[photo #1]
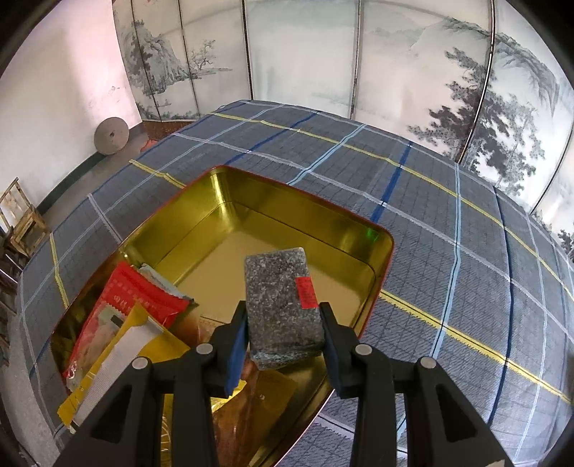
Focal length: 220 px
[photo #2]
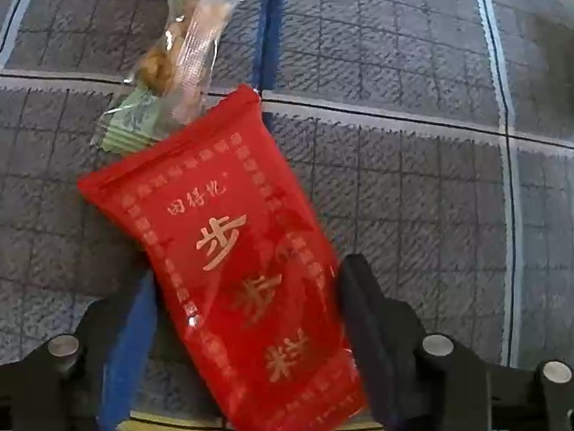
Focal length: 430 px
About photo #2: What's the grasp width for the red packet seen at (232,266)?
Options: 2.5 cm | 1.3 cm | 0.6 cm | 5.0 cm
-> 5.0 cm
